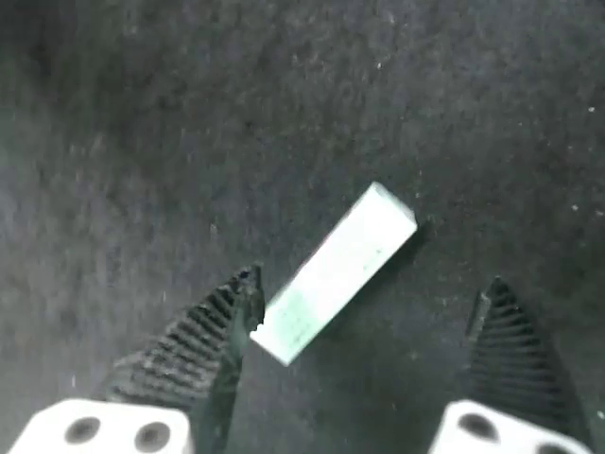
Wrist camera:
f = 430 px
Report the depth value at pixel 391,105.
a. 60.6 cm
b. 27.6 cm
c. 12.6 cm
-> c
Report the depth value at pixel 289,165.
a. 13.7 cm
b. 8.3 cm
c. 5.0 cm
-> a
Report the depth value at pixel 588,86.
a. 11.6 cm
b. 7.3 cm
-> a
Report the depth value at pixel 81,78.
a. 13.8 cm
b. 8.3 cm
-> a
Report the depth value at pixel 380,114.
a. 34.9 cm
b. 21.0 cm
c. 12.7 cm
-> c
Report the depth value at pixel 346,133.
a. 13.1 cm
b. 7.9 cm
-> a
